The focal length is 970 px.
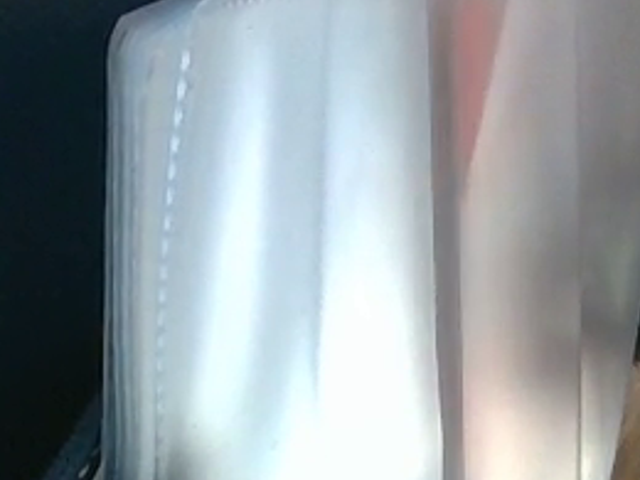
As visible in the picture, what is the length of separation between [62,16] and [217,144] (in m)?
0.018

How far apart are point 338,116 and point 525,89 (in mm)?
41

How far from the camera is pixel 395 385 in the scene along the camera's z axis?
0.122 m

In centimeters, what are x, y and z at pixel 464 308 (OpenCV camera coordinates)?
(1.9, 0.9, 13.5)

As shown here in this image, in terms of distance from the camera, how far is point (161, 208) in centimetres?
8.2

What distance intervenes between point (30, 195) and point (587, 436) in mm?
106

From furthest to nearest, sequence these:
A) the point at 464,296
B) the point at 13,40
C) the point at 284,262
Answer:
the point at 464,296 → the point at 284,262 → the point at 13,40

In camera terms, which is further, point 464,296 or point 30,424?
point 464,296

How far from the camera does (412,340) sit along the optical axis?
0.409 ft

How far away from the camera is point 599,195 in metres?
0.148

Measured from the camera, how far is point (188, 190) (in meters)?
0.085

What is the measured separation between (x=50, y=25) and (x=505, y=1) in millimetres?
70

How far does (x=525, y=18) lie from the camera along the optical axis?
13.4cm

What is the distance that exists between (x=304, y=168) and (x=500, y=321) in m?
0.052

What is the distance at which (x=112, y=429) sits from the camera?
0.083 metres

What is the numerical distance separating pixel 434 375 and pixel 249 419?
0.039 meters

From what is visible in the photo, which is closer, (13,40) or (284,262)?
(13,40)

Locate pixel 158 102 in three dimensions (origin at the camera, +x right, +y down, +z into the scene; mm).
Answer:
(-14, -12, 80)

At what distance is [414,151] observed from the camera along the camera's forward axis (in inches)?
4.71

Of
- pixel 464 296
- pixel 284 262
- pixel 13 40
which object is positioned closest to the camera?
pixel 13 40

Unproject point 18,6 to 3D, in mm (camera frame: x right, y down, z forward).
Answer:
(-25, -19, 77)

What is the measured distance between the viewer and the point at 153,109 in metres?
0.080
